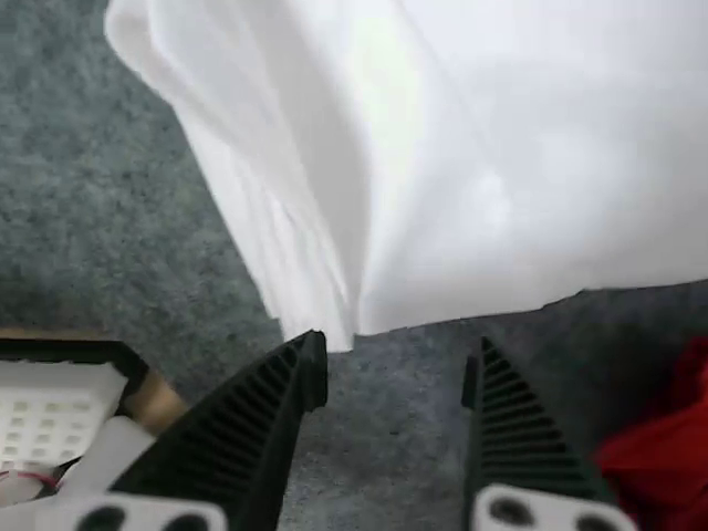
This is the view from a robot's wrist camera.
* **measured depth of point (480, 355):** 12 cm
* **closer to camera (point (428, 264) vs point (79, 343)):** Point (428, 264)
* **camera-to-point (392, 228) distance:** 14 cm
